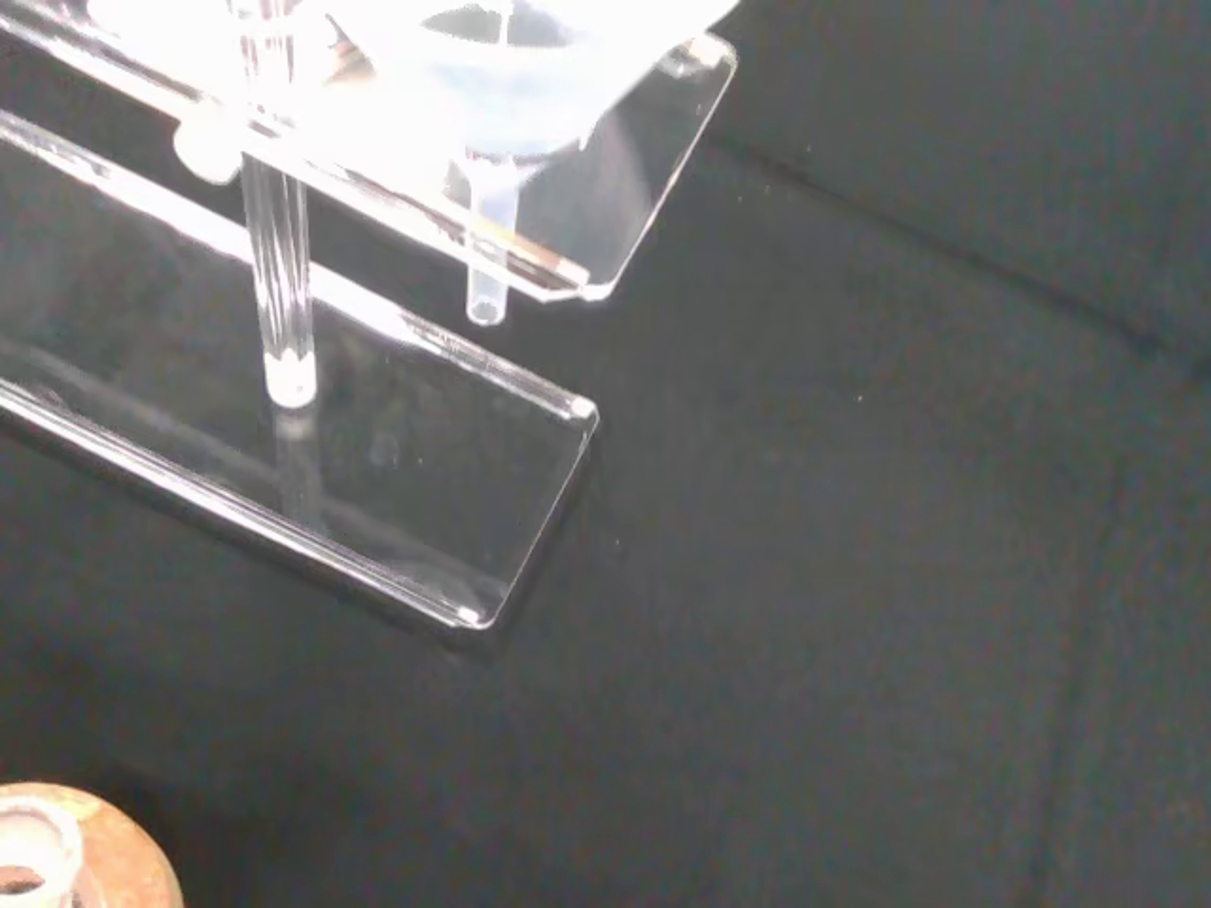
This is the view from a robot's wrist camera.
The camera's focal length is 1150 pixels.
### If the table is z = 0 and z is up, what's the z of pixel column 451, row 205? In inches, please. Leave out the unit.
7.2

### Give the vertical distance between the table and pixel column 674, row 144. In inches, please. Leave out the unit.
7.3

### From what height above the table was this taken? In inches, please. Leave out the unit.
14.7

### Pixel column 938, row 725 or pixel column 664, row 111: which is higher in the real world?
pixel column 664, row 111

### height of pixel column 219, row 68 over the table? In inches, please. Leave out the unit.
7.2

